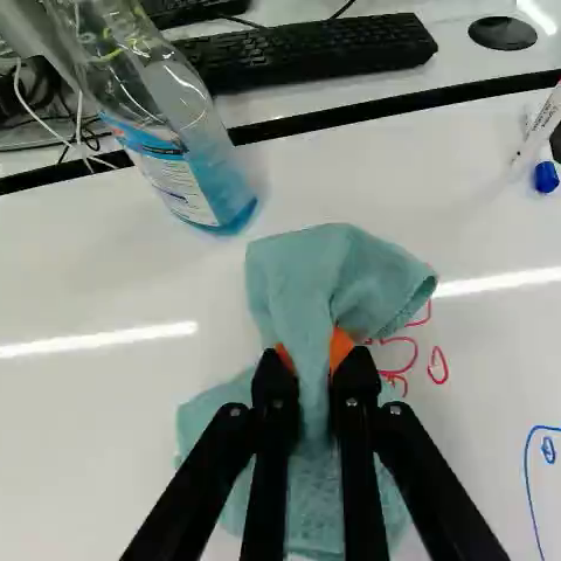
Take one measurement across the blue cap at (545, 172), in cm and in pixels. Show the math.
True size ~ 3.3 cm
Edge pixels: (545, 160), (545, 194)
Size in pixels = 194 - 160 = 34 px
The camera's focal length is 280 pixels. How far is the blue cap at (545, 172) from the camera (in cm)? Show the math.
Distance = focal length * true size / size in pixels = 280 * 3.3 / 34 = 27.2 cm
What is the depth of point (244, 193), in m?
0.261
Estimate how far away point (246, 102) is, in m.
0.364
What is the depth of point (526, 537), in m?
0.166
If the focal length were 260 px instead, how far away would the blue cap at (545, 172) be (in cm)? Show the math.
Distance = focal length * true size / size in pixels = 260 * 3.3 / 34 = 25.2 cm
